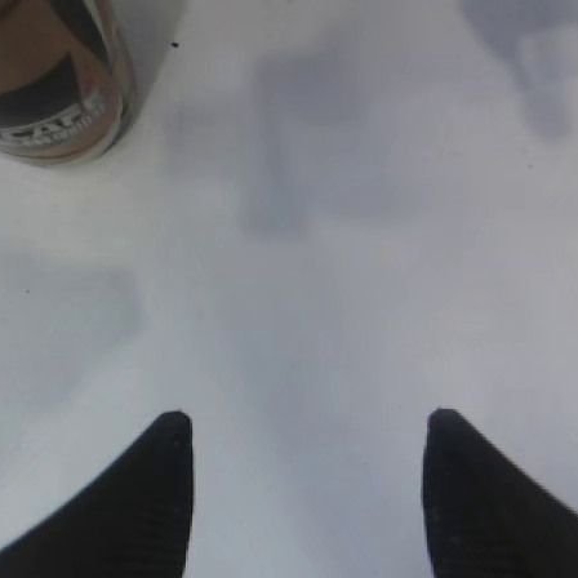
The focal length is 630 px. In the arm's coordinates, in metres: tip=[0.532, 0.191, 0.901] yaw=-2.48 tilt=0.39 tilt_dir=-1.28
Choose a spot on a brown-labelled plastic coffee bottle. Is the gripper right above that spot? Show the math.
Brown-labelled plastic coffee bottle: pixel (16, 78)
Spot straight below the gripper: (258, 369)
Error right in the image ~ -0.063 m
Error up in the image ~ 0.079 m
Image right, in the arm's axes = (cos(yaw), sin(yaw)) = (cos(-2.48), sin(-2.48)) = (-0.789, -0.614)
Image up, in the arm's axes = (-sin(yaw), cos(yaw)) = (0.614, -0.789)
Move = error right * image right + error up * image up = -0.063 * (-0.789, -0.614) + 0.079 * (0.614, -0.789) = (0.098, -0.024) m
Goal = tip + move = (0.532, 0.191) + (0.098, -0.024) = (0.630, 0.167) m
Distance to move = sqrt(0.098**2 + (-0.024)**2) = 0.101 m
Lined up (within 0.02 m)? 0.101 >= 0.02, so no
